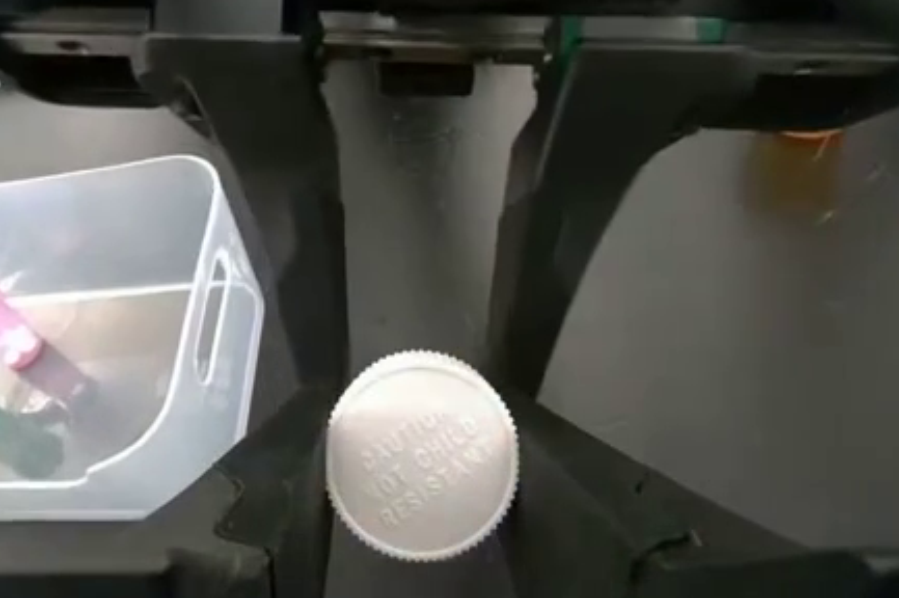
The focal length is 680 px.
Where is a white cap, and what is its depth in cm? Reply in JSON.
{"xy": [426, 453], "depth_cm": 9.1}
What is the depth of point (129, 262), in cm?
34.3
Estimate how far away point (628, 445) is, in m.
0.256
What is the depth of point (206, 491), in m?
0.069
